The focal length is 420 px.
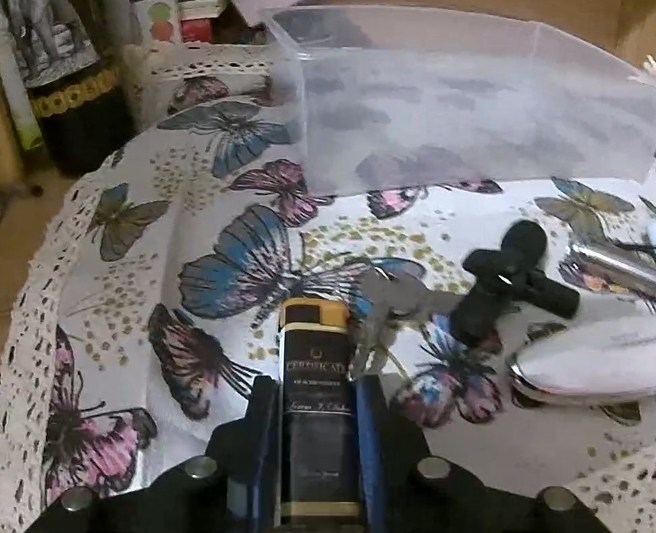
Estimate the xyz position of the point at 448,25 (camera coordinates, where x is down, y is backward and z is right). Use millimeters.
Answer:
(-203, -296, 101)

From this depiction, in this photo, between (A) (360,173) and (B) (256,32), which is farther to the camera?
(B) (256,32)

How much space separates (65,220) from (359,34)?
25.3 cm

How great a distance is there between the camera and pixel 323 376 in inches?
4.51

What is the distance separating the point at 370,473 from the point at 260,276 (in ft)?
0.336

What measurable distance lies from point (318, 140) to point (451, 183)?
0.080 m

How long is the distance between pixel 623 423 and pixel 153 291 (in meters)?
0.180

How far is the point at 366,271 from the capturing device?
0.168 m

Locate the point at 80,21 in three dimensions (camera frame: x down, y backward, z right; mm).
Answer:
(-151, -186, -148)

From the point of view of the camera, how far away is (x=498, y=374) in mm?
132

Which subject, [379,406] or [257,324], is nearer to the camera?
[379,406]

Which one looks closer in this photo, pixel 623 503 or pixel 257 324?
pixel 623 503

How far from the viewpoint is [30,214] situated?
0.721ft

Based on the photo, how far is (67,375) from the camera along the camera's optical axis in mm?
125

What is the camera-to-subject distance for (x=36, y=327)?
0.466ft

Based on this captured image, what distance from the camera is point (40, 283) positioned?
6.32 inches

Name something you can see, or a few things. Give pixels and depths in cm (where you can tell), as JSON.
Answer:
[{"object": "chrome tube", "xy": [636, 274], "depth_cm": 15.5}, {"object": "dark wine bottle", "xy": [56, 11], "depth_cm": 17.0}, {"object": "clear plastic bin", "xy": [454, 106]}, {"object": "butterfly cloth", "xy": [198, 227], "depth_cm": 18.5}]

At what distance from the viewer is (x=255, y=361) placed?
13.6 cm
